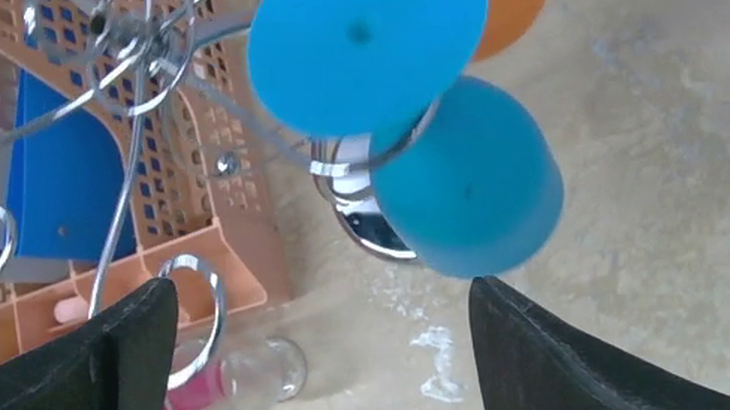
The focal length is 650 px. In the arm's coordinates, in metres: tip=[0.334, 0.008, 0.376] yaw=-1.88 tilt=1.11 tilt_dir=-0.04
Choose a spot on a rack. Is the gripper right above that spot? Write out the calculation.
Rack: at (132, 33)
Spot straight below the gripper: (565, 306)
Error right in the picture ≈ -0.098 m
Error up in the picture ≈ 0.097 m
Picture right, in the arm's axes = (cos(yaw), sin(yaw)) = (cos(-1.88), sin(-1.88)) = (-0.304, -0.953)
Picture up, in the arm's axes = (-sin(yaw), cos(yaw)) = (0.953, -0.304)
Move = error right × picture right + error up × picture up = -0.098 × (-0.304, -0.953) + 0.097 × (0.953, -0.304) = (0.122, 0.064) m
Target = tip + move = (0.334, 0.008) + (0.122, 0.064) = (0.456, 0.072) m
Distance to move = √(0.122² + 0.064²) = 0.138 m
Lined up (within 0.02 m)? 0.138 ≥ 0.02, so no
